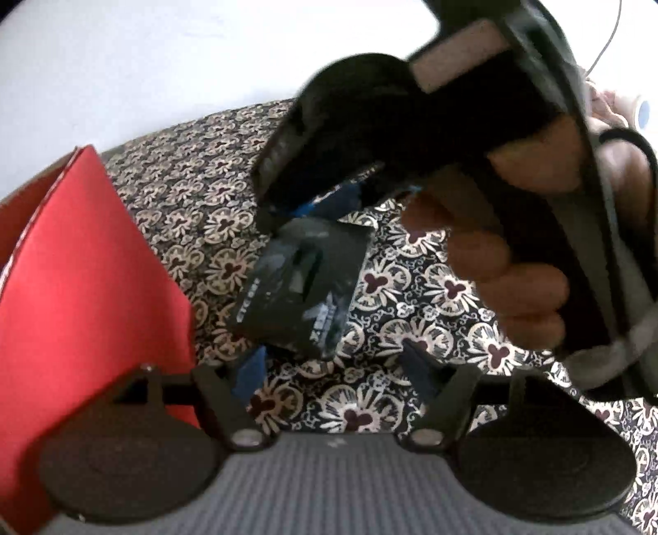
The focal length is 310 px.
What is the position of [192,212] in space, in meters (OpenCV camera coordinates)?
(-0.130, -0.054, 0.245)

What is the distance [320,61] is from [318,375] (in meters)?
0.414

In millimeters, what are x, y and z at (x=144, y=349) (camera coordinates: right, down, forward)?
(-83, 32, 108)

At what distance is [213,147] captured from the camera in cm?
31.5

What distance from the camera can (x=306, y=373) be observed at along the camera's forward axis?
0.155 m

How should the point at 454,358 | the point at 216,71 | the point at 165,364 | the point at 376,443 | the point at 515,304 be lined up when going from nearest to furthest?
the point at 376,443 → the point at 515,304 → the point at 165,364 → the point at 454,358 → the point at 216,71

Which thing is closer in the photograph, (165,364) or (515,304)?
(515,304)

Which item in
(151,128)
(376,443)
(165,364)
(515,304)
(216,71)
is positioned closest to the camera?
(376,443)

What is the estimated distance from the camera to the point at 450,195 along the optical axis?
3.59 inches

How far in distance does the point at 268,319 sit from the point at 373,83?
0.123 m

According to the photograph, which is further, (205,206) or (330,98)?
(205,206)

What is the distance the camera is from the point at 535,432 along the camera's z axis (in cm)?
5.3

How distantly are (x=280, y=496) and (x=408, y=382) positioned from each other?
0.117 meters

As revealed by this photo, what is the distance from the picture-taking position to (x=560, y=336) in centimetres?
7.9

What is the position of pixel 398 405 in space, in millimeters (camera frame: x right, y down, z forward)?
(30, 66, 142)

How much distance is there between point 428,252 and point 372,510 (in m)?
0.179

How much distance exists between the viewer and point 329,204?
0.616 feet

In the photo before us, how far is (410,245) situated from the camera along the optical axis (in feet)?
0.674

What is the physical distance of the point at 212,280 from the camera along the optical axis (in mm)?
198

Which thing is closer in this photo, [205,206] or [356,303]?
[356,303]

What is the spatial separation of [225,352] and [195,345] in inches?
0.85

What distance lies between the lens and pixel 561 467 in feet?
0.132

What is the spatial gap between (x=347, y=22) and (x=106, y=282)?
0.429 metres
